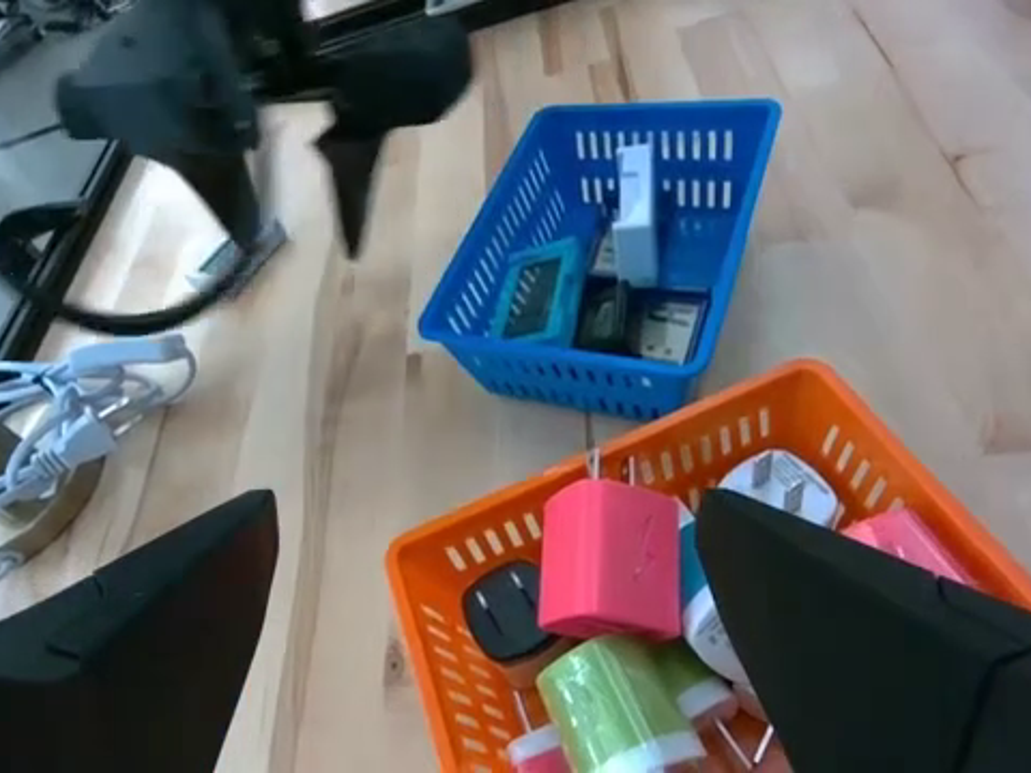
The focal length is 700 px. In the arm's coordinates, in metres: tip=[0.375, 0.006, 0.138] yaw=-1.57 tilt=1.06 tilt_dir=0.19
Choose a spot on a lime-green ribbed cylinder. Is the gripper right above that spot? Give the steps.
Lime-green ribbed cylinder: at (621, 703)
Going straight down, the gripper lands at: (583, 680)
Offset right in the image ≈ 0.008 m
Offset up in the image ≈ -0.006 m
Image right, in the arm's axes = (cos(yaw), sin(yaw)) = (cos(-1.57), sin(-1.57)) = (0.001, -1.000)
Image up, in the arm's axes = (-sin(yaw), cos(yaw)) = (1.000, 0.001)
Move = offset right * image right + offset up * image up = 0.008 * (0.001, -1.000) + (-0.006) * (1.000, 0.001) = (-0.006, -0.008) m
Goal = tip + move = (0.375, 0.006) + (-0.006, -0.008) = (0.369, -0.002) m
Distance to move = sqrt((-0.006)^2 + (-0.008)^2) = 0.010 m
Lined up (within 0.02 m)? 0.010 < 0.02, so yes
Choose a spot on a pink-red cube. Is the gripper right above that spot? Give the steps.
Pink-red cube: at (608, 563)
Going straight down, the gripper lands at: (583, 680)
Offset right in the image ≈ 0.011 m
Offset up in the image ≈ 0.027 m
Image right, in the arm's axes = (cos(yaw), sin(yaw)) = (cos(-1.57), sin(-1.57)) = (0.001, -1.000)
Image up, in the arm's axes = (-sin(yaw), cos(yaw)) = (1.000, 0.001)
Move = offset right * image right + offset up * image up = 0.011 * (0.001, -1.000) + 0.027 * (1.000, 0.001) = (0.027, -0.011) m
Goal = tip + move = (0.375, 0.006) + (0.027, -0.011) = (0.402, -0.005) m
Distance to move = sqrt(0.027^2 + (-0.011)^2) = 0.029 m
Lined up (within 0.02 m)? 0.029 >= 0.02, so no
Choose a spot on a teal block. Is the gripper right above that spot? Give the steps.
Teal block: at (538, 299)
Going straight down, the gripper lands at: (583, 680)
Offset right in the image ≈ -0.002 m
Offset up in the image ≈ 0.170 m
Image right, in the arm's axes = (cos(yaw), sin(yaw)) = (cos(-1.57), sin(-1.57)) = (0.001, -1.000)
Image up, in the arm's axes = (-sin(yaw), cos(yaw)) = (1.000, 0.001)
Move = offset right * image right + offset up * image up = -0.002 * (0.001, -1.000) + 0.170 * (1.000, 0.001) = (0.170, 0.002) m
Goal = tip + move = (0.375, 0.006) + (0.170, 0.002) = (0.545, 0.008) m
Distance to move = sqrt(0.170^2 + 0.002^2) = 0.170 m
Lined up (within 0.02 m)? 0.170 >= 0.02, so no
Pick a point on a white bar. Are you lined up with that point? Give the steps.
White bar: at (632, 183)
Going straight down, the gripper lands at: (583, 680)
Offset right in the image ≈ 0.048 m
Offset up in the image ≈ 0.209 m
Image right, in the arm's axes = (cos(yaw), sin(yaw)) = (cos(-1.57), sin(-1.57)) = (0.001, -1.000)
Image up, in the arm's axes = (-sin(yaw), cos(yaw)) = (1.000, 0.001)
Move = offset right * image right + offset up * image up = 0.048 * (0.001, -1.000) + 0.209 * (1.000, 0.001) = (0.209, -0.048) m
Goal = tip + move = (0.375, 0.006) + (0.209, -0.048) = (0.584, -0.042) m
Distance to move = sqrt(0.209^2 + (-0.048)^2) = 0.214 m
Lined up (within 0.02 m)? 0.214 >= 0.02, so no
